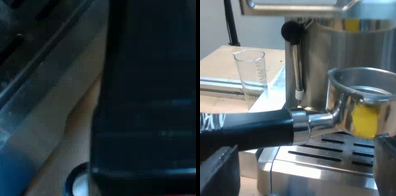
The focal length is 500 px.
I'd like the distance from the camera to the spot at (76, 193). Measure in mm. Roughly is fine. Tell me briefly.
Close to 207 mm.
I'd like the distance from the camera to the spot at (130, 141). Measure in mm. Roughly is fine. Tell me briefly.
Close to 84 mm.
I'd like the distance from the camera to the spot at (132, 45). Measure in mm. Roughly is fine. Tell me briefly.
Close to 100 mm.
